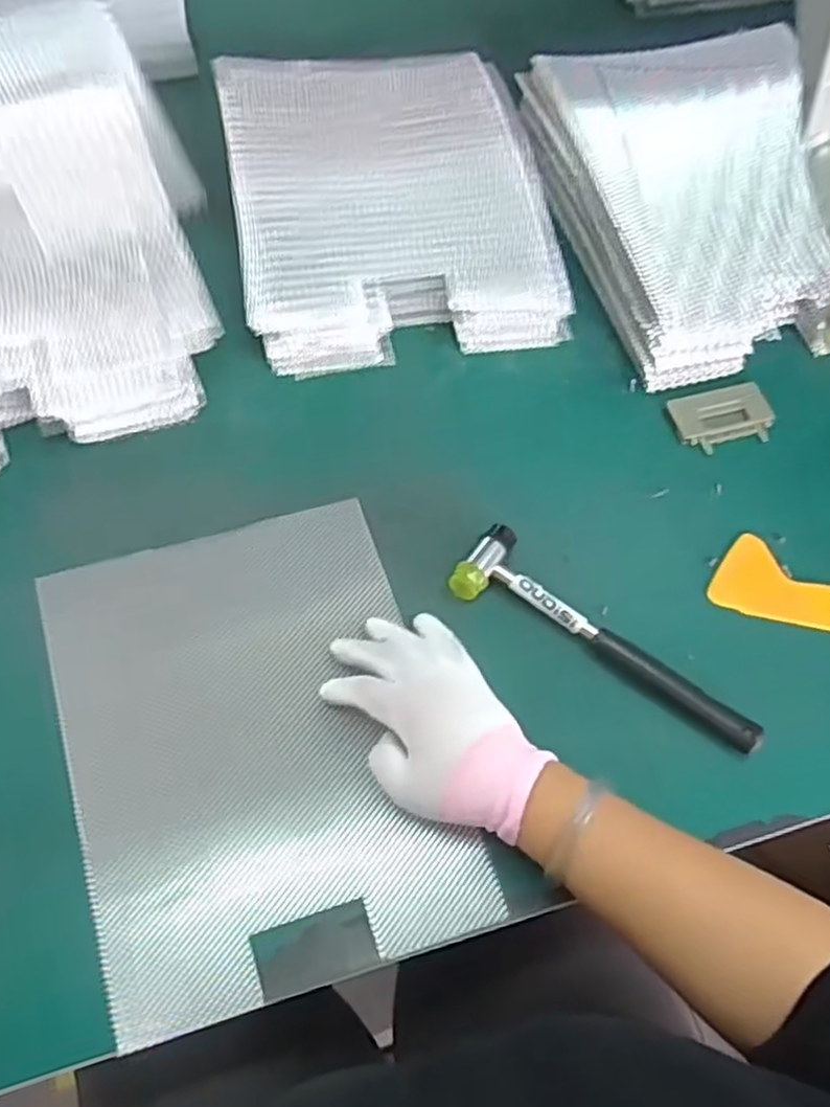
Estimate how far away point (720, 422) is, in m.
0.65
